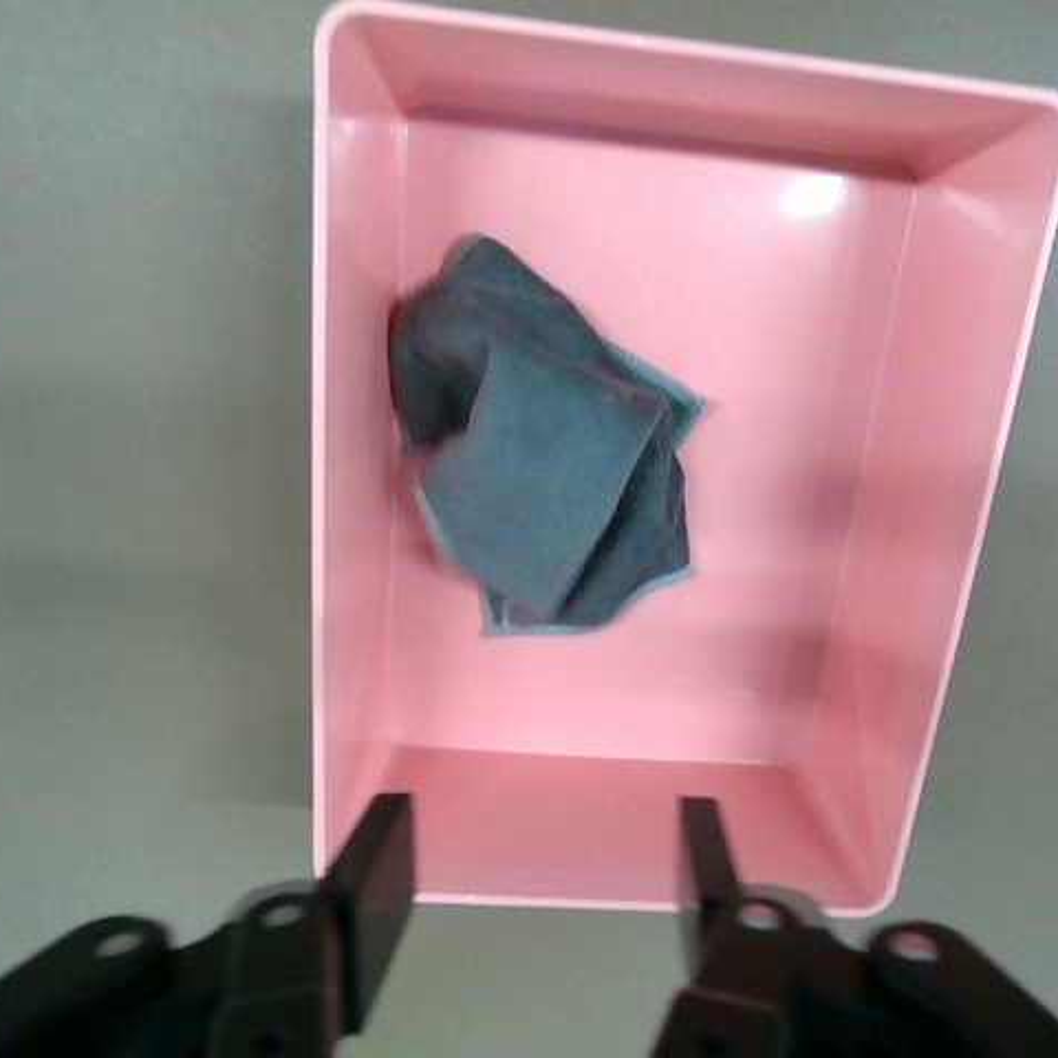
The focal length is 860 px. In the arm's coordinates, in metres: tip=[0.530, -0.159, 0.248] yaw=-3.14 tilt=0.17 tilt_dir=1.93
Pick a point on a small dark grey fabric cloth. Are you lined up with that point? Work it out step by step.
Small dark grey fabric cloth: at (545, 430)
Going straight down, the gripper lands at: (547, 563)
Gap right in the picture ≈ 0.001 m
Gap up in the picture ≈ 0.052 m
Picture right, in the arm's axes = (cos(yaw), sin(yaw)) = (cos(-3.14), sin(-3.14)) = (-1.000, -0.002)
Picture up, in the arm's axes = (-sin(yaw), cos(yaw)) = (0.002, -1.000)
Move = gap right × picture right + gap up × picture up = 0.001 × (-1.000, -0.002) + 0.052 × (0.002, -1.000) = (-0.001, -0.052) m
Goal = tip + move = (0.530, -0.159) + (-0.001, -0.052) = (0.529, -0.211) m
Length of the move = √((-0.001)² + (-0.052)²) = 0.052 m
Lined up (within 0.02 m)? 0.052 ≥ 0.02, so no
